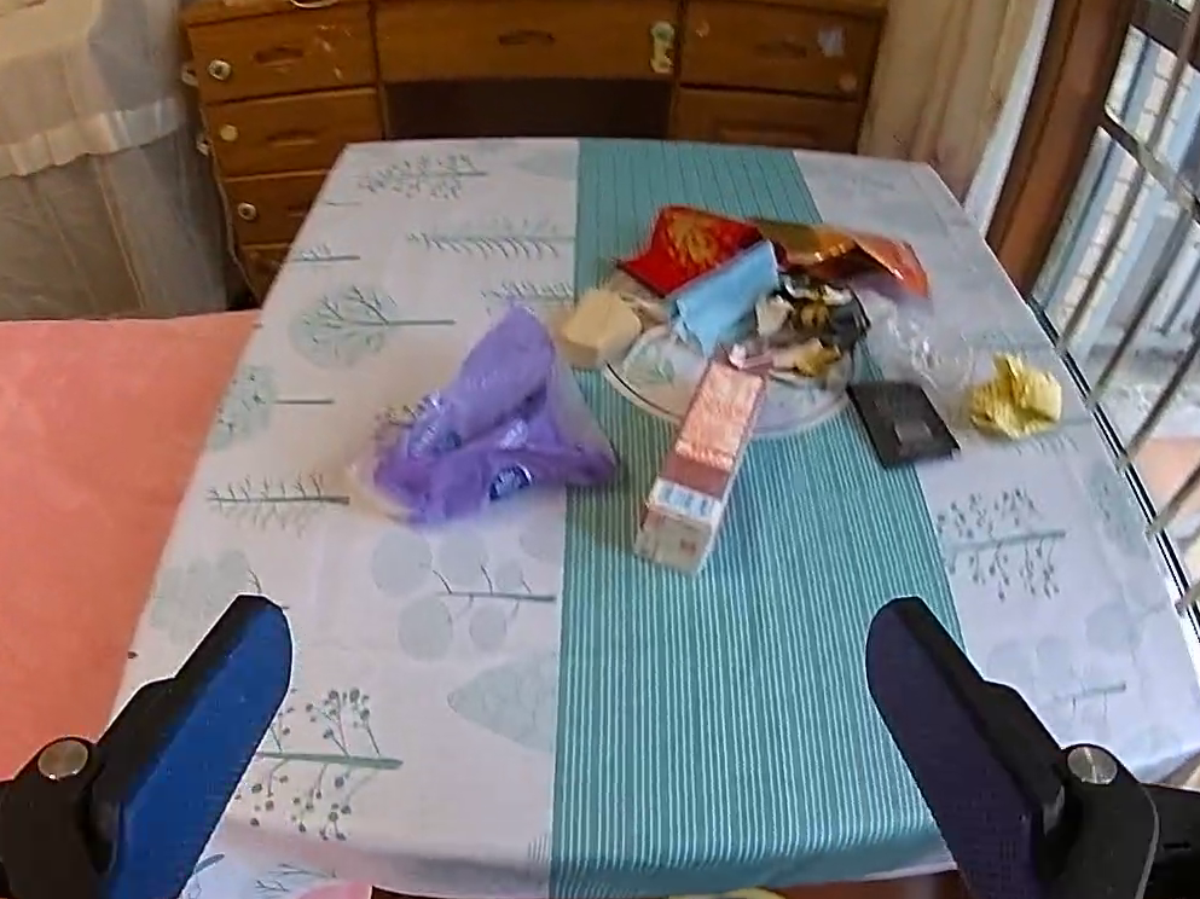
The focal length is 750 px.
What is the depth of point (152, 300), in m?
1.292
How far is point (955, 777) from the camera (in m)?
0.078
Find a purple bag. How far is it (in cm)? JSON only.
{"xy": [483, 425], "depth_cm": 40.8}
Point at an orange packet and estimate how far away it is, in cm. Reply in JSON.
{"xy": [876, 256], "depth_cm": 54.3}
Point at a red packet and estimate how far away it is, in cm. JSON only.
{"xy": [689, 244], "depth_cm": 56.1}
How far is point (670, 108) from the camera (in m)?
1.167
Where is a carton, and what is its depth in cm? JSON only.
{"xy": [701, 462], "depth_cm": 38.7}
